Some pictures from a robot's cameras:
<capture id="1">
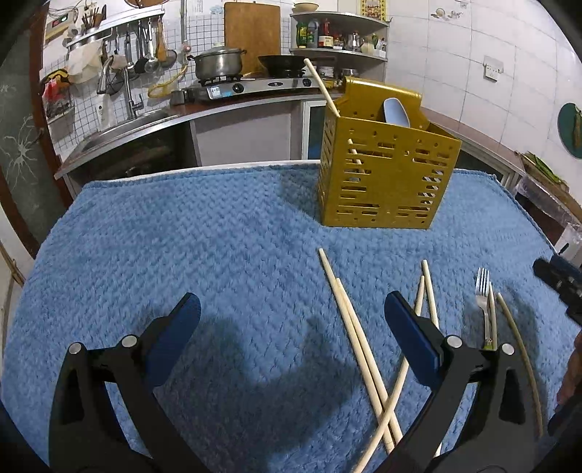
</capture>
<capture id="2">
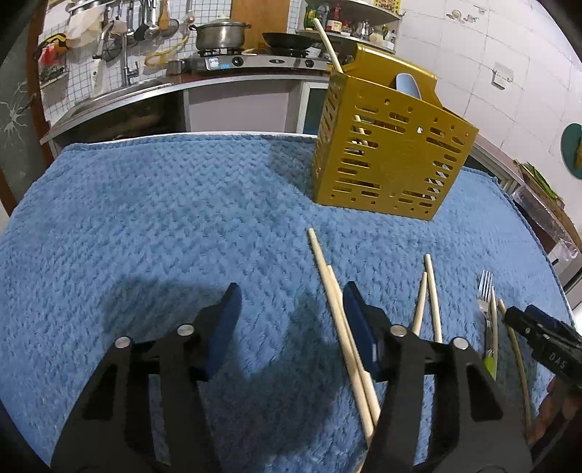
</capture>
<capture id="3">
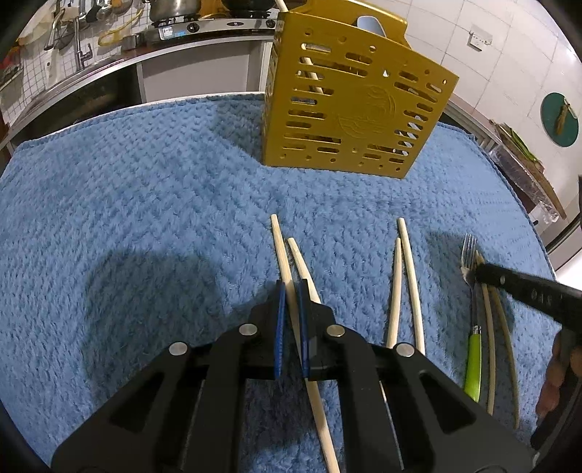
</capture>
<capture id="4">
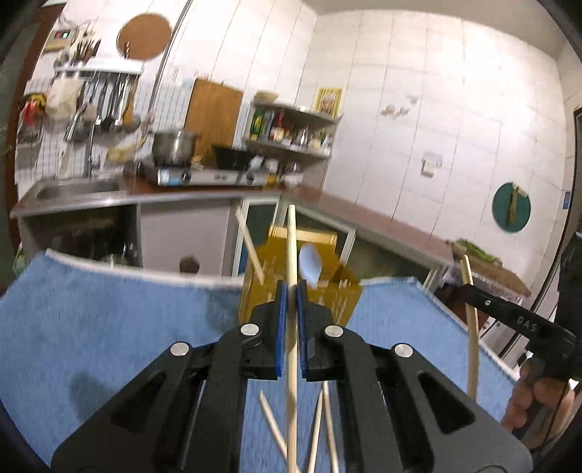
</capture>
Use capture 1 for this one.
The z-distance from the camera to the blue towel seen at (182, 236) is 24.4 centimetres.
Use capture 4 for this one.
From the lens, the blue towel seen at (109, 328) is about 22.8 centimetres away.
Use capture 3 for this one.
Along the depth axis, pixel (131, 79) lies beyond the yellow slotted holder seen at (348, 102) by 38.7 centimetres.
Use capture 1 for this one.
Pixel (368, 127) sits 18.4 centimetres from the camera.
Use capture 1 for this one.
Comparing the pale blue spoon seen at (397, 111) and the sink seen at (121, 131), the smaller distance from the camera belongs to the pale blue spoon.
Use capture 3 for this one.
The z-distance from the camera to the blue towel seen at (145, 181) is 15.6 centimetres.
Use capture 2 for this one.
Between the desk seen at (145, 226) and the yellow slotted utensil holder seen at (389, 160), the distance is 23.4 centimetres.
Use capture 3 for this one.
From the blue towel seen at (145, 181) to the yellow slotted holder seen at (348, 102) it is 17.4 centimetres.
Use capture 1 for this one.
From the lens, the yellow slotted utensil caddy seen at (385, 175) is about 21.8 centimetres away.
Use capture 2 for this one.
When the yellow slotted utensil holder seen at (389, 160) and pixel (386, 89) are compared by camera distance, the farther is the yellow slotted utensil holder seen at (389, 160).
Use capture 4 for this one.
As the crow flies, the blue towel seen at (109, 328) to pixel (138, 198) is 70.0 centimetres.
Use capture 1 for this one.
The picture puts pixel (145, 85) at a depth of 88.1 centimetres.
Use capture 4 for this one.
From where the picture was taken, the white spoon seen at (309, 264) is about 32.9 centimetres away.
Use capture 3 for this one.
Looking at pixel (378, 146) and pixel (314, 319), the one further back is pixel (378, 146).
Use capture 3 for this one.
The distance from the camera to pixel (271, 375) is 6.6 centimetres.
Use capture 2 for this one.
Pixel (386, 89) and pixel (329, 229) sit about 13.4 centimetres from each other.
